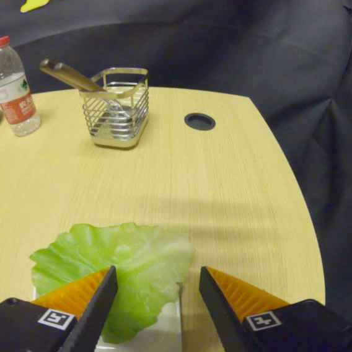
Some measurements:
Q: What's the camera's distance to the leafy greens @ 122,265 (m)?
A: 0.151
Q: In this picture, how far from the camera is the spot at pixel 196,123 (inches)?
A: 13.6
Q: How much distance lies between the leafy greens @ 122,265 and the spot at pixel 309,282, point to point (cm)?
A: 21.3
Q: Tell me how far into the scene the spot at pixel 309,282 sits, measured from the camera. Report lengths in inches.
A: 6.3
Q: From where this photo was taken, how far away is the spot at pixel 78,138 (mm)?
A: 298
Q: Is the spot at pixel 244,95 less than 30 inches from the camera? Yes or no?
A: yes
